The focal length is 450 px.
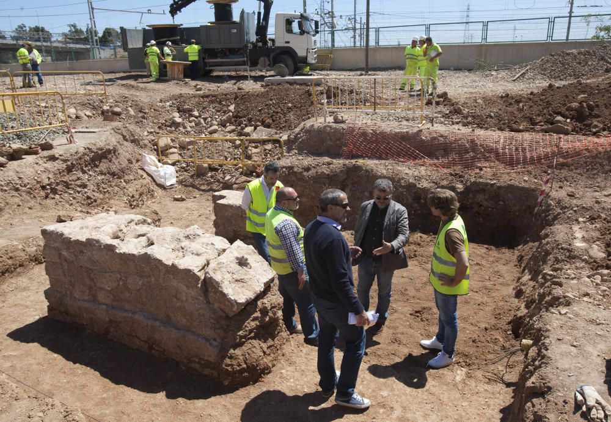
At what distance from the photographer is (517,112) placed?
10992 millimetres

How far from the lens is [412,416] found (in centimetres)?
395

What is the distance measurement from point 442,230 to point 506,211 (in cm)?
431

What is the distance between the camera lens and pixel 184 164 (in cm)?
1309

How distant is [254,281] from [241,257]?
0.28 m

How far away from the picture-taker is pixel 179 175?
501 inches

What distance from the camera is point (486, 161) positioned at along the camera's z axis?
8.54 meters

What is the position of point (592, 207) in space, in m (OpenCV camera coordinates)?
(4.18, -0.05, 6.60)

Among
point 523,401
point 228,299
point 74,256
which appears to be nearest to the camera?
point 523,401

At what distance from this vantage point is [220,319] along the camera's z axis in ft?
14.4

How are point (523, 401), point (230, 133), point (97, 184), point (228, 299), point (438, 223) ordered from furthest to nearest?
point (230, 133) > point (97, 184) > point (438, 223) > point (228, 299) > point (523, 401)

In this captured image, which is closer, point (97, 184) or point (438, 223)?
point (438, 223)

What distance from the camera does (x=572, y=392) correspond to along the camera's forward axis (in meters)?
3.26

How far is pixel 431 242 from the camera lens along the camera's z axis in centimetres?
789

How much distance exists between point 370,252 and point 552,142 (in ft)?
17.8

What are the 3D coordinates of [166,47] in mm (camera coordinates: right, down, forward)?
(-6234, -7330, 20344)

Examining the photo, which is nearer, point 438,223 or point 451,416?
point 451,416

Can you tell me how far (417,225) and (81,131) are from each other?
29.6 feet

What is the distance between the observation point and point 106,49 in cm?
3494

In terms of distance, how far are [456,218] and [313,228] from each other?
1.48m

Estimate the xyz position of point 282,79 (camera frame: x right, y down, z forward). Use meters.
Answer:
(-0.91, -5.22, 18.00)

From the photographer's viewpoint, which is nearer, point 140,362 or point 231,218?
point 140,362

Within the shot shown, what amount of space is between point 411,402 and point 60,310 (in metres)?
4.25
